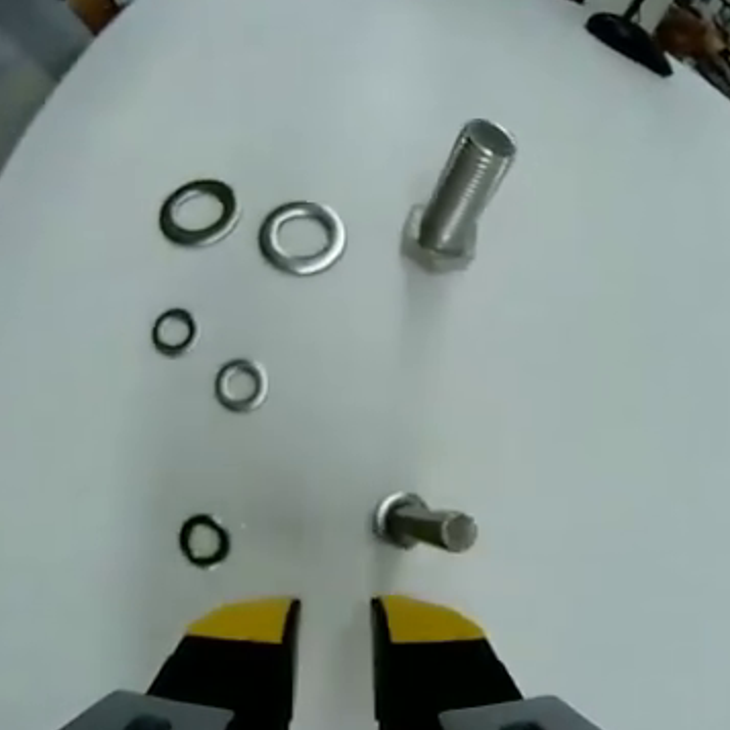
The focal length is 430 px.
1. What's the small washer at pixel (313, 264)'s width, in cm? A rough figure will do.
Around 3 cm.
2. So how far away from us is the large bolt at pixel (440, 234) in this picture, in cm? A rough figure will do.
Around 15 cm.
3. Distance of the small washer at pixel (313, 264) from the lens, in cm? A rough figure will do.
Around 16 cm.
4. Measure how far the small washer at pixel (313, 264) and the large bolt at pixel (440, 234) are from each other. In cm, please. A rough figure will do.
Around 5 cm.
